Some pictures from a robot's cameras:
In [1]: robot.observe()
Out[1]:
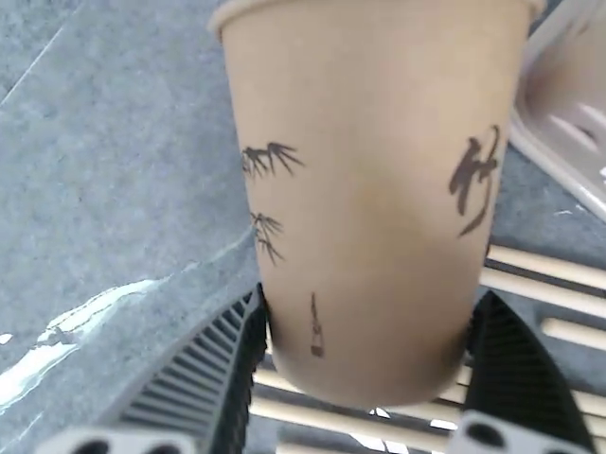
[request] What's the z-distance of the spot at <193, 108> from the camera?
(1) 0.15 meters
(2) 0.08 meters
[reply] 1
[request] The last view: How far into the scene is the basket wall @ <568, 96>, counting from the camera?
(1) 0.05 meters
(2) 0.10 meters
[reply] 2
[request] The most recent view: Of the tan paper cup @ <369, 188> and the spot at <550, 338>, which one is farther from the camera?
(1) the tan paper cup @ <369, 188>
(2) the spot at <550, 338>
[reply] 2
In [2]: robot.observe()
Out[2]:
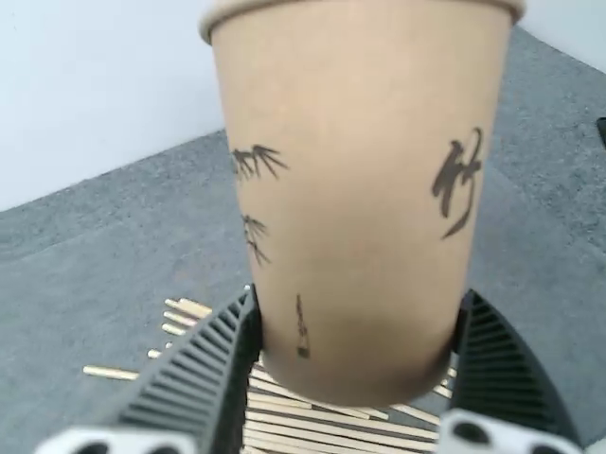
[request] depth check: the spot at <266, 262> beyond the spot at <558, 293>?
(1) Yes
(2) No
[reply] 2
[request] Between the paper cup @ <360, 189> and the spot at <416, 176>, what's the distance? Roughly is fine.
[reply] 0.01 meters
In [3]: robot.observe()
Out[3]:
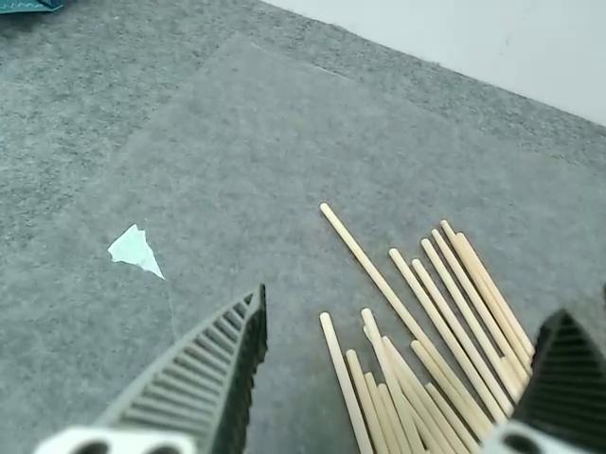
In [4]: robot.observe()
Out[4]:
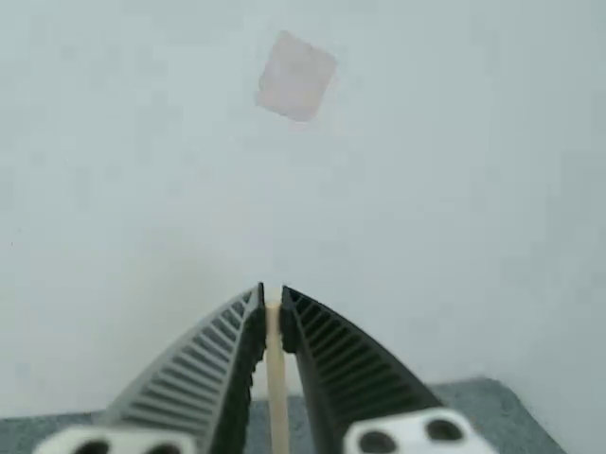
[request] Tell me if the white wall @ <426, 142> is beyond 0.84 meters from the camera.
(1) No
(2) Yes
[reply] 1
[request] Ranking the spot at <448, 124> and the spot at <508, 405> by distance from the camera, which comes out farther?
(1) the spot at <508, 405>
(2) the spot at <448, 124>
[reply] 1
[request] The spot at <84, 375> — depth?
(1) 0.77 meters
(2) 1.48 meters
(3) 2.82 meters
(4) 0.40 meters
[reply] 4
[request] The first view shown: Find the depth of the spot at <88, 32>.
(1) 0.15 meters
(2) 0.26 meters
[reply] 1
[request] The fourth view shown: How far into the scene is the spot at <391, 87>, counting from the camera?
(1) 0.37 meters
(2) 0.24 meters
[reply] 1
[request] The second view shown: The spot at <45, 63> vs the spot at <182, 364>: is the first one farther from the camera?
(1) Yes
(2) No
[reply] 1
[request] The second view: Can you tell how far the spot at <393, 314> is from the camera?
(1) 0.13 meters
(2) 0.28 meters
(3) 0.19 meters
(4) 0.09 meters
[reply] 4
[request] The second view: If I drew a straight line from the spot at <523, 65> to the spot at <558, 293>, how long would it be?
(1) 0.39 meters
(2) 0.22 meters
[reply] 1
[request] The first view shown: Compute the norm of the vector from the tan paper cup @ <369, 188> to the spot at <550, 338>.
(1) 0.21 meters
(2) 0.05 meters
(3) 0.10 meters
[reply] 3
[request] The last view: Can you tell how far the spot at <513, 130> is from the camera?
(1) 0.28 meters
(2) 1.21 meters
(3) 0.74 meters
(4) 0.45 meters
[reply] 4
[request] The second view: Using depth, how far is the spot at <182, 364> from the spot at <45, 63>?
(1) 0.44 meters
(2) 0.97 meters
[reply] 1
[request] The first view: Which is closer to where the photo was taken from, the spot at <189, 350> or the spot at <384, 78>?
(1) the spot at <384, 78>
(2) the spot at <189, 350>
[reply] 1
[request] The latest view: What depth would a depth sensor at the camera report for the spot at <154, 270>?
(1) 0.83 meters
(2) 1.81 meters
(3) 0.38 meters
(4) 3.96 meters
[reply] 3
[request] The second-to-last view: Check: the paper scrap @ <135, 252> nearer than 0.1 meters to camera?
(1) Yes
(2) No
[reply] 2
